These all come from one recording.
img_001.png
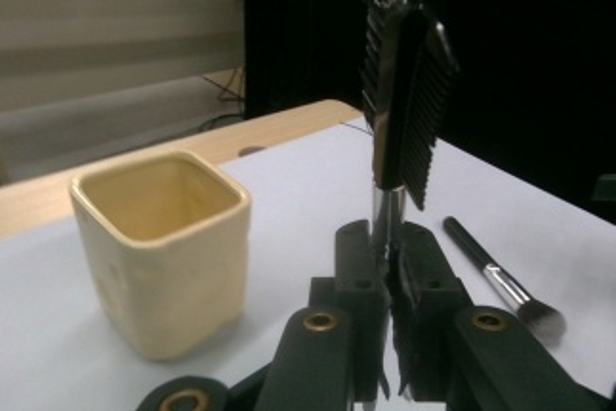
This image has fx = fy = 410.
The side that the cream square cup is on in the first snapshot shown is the left.
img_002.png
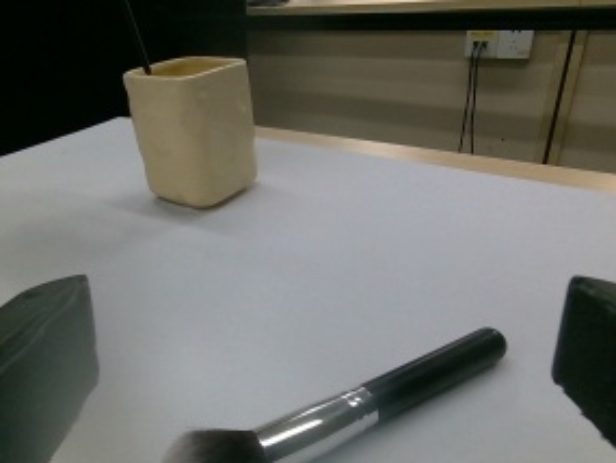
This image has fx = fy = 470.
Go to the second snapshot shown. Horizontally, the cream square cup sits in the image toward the left.
